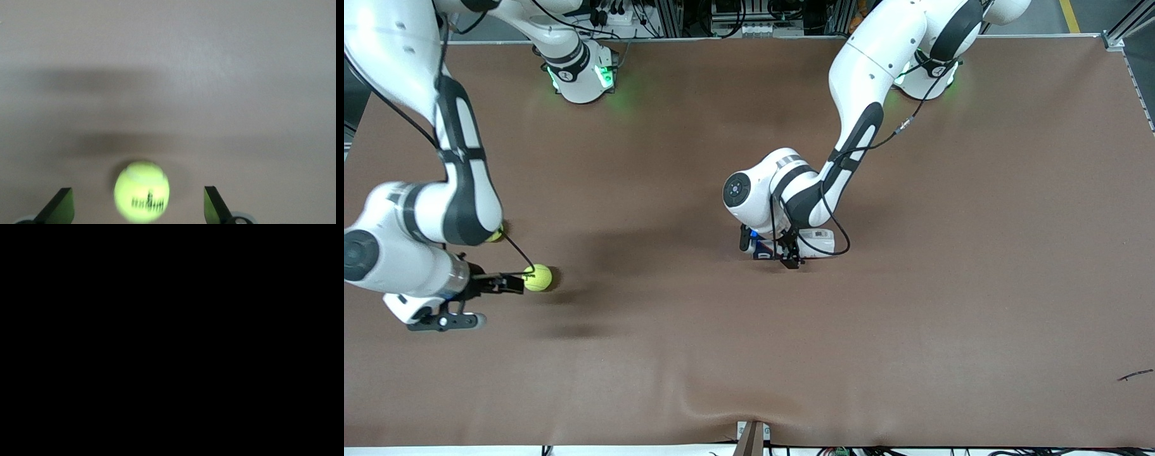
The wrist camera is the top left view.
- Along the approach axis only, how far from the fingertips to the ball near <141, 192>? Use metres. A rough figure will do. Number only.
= 0.08
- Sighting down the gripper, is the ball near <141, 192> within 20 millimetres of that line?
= No
